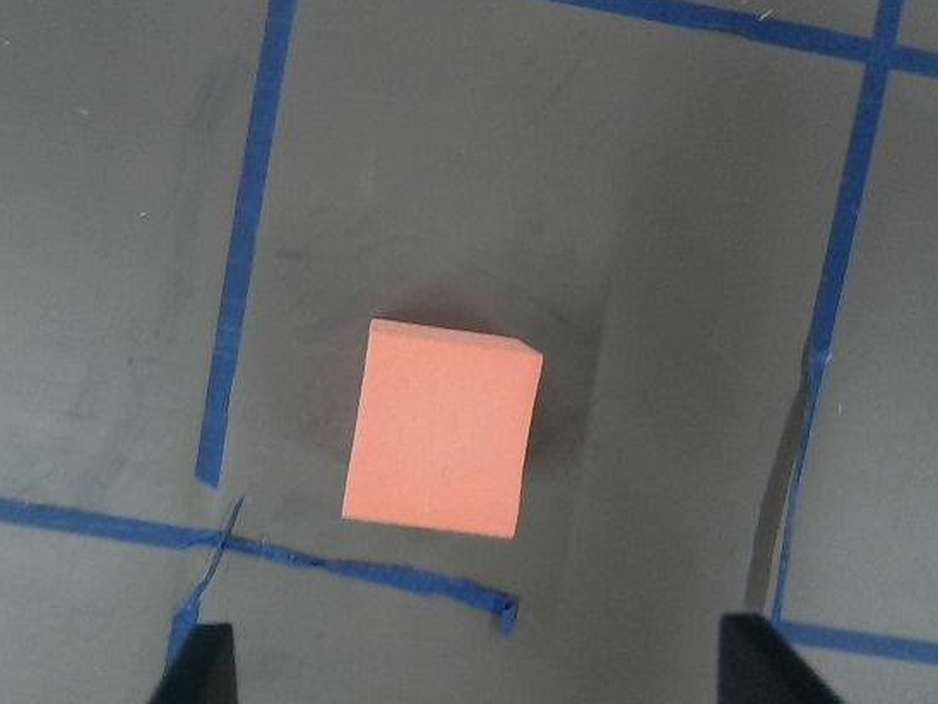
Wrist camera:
Q: How far away along the pointing direction is the orange block from the gripper fingertips?
A: 0.111 meters.
Q: Give the two-axis move, ignoring depth, that centers the gripper on the orange block.
A: Left by 0.001 meters; up by 0.031 meters.
